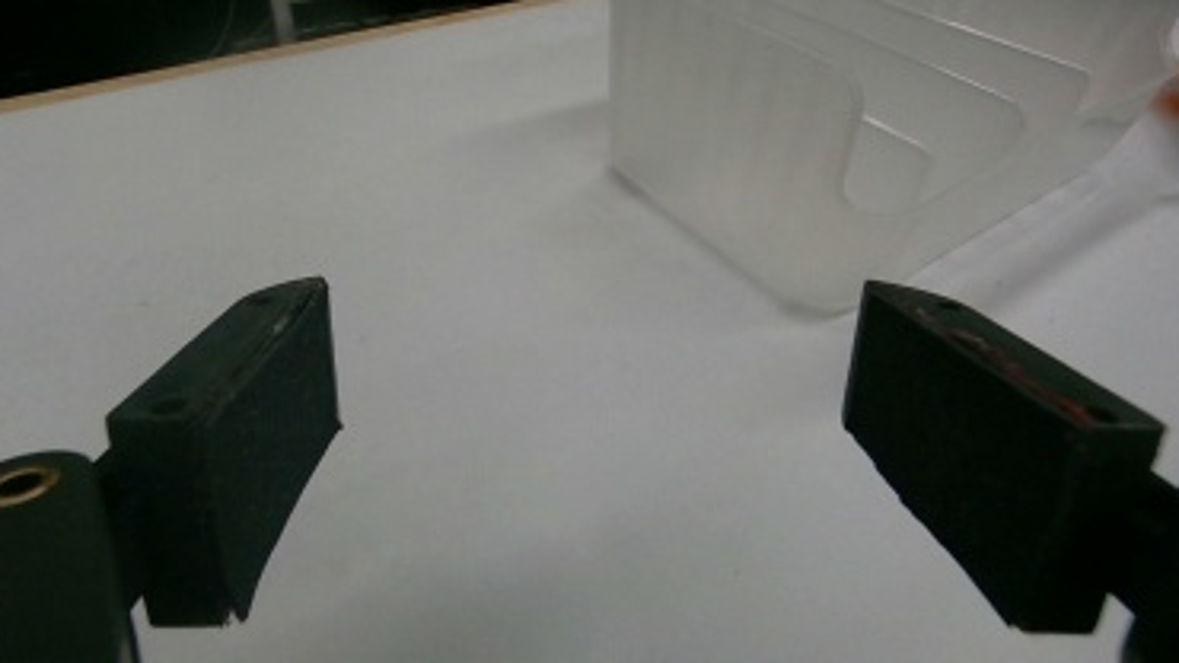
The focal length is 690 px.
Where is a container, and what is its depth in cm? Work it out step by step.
Pixel: (893, 55)
Edge pixels: (614, 111), (1153, 94)
Apparent size = √((1153 - 614)² + (111 - 94)²) = 539 px
True size ≈ 22.2 cm
Depth = focal length × true size / apparent size = 690 × 22.2 / 539 = 28.4 cm
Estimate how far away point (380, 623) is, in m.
0.167
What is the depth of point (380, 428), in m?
0.210
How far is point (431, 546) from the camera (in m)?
0.182
